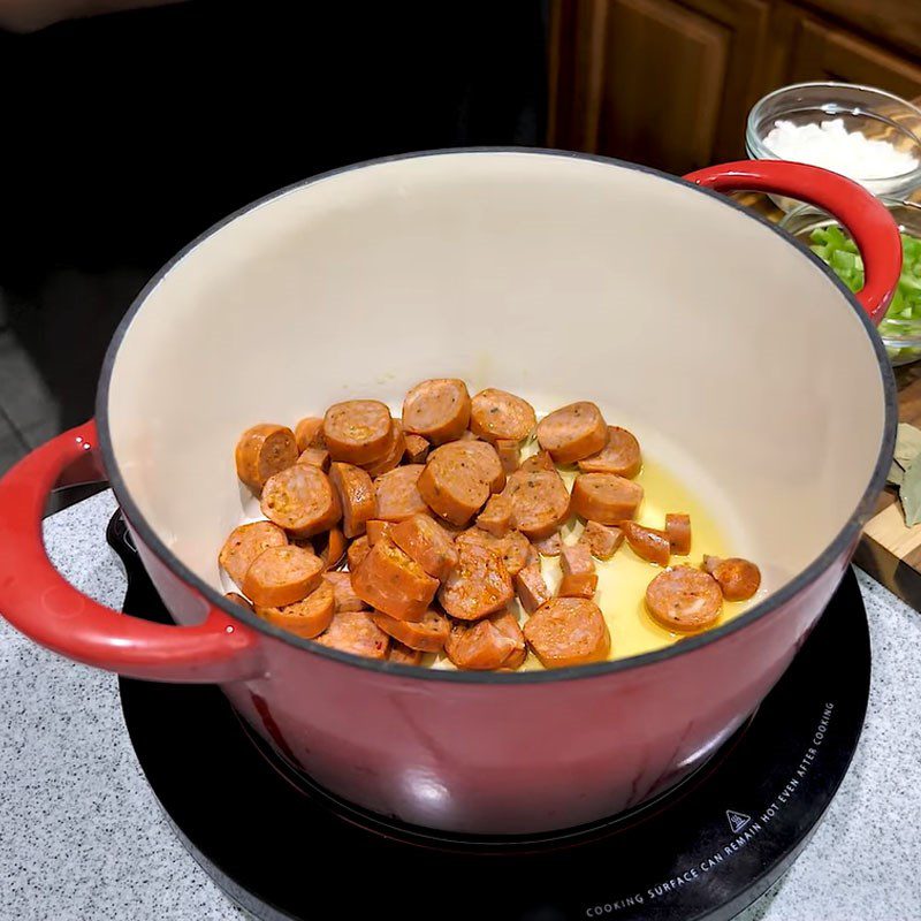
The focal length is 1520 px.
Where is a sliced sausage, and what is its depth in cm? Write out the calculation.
Pixel: (394, 583)
Edges: (363, 560), (427, 608)
Size in pixels = sqrt((427 - 363)^2 + (608 - 560)^2) = 80 px
Real size ≈ 3.0 cm
Distance from the camera = focal length * real size / size in pixels = 1520 * 3.0 / 80 = 57.0 cm
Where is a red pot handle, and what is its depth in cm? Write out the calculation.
Pixel: (832, 202)
Edges: (740, 160), (899, 264)
Size in pixels = sqrt((899 - 740)^2 + (264 - 160)^2) = 190 px
Real size ≈ 7.2 cm
Distance from the camera = focal length * real size / size in pixels = 1520 * 7.2 / 190 = 57.6 cm
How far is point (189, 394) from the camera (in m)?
0.609
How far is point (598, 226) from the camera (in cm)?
64.9
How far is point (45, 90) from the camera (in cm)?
70.7
